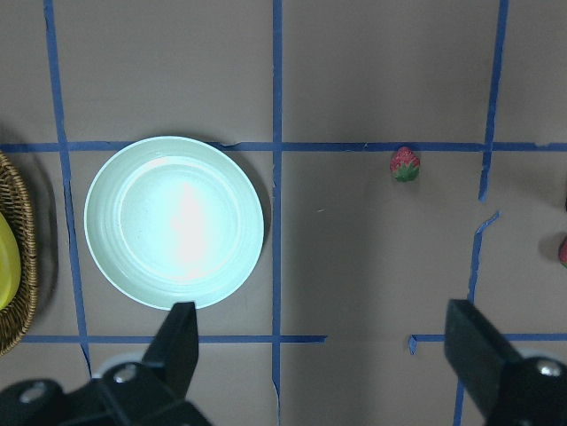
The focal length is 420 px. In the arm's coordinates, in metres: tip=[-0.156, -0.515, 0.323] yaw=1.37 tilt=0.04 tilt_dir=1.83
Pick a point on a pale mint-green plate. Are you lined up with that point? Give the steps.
Pale mint-green plate: at (174, 222)
Spot straight below the gripper: (296, 193)
Error right in the image ≈ -0.140 m
Error up in the image ≈ -0.030 m
Image right, in the arm's axes = (cos(yaw), sin(yaw)) = (cos(1.37), sin(1.37)) = (0.199, 0.980)
Image up, in the arm's axes = (-sin(yaw), cos(yaw)) = (-0.980, 0.199)
Move = error right × image right + error up × image up = -0.140 × (0.199, 0.980) + (-0.030) × (-0.980, 0.199) = (0.002, -0.143) m
Target = tip + move = (-0.156, -0.515) + (0.002, -0.143) = (-0.154, -0.658) m
Distance to move = √(0.002² + (-0.143)²) = 0.143 m
Lined up (within 0.02 m)? 0.143 ≥ 0.02, so no
